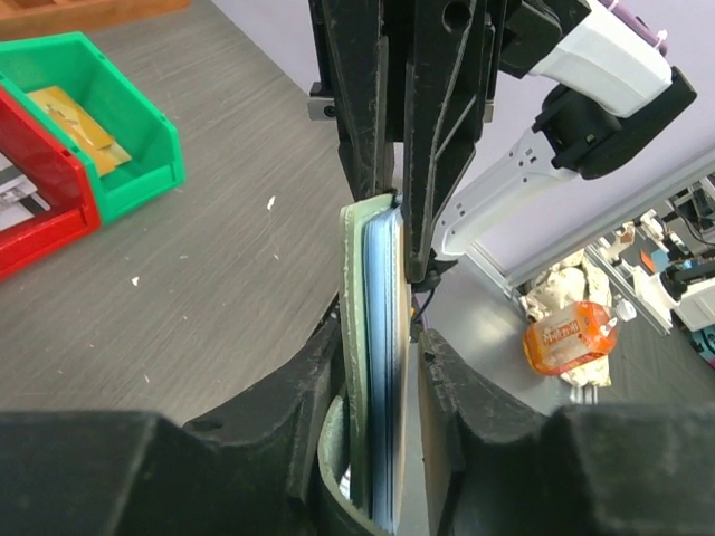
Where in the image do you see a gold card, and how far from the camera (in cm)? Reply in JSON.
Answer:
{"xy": [80, 117], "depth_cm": 55.6}

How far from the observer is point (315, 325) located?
0.633m

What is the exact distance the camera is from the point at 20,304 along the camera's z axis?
0.442m

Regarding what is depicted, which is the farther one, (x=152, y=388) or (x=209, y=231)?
(x=209, y=231)

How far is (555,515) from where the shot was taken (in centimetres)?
3.6

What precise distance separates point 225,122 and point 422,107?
63.4 centimetres

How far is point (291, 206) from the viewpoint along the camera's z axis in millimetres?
718

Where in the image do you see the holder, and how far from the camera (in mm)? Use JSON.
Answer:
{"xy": [365, 257], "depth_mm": 112}

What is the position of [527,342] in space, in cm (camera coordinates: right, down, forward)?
(32.6, 14.2, 90.2)

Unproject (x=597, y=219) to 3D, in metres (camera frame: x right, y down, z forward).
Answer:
(0.442, -0.090, 0.862)

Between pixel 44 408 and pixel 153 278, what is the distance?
163 mm

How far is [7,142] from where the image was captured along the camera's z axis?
18.46 inches

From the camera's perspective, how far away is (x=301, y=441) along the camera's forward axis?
0.075m

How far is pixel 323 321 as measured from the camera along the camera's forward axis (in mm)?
648

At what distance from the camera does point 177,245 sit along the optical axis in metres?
0.569

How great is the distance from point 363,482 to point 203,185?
22.97 inches

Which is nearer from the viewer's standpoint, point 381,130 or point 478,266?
point 381,130

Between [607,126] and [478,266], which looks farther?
[478,266]
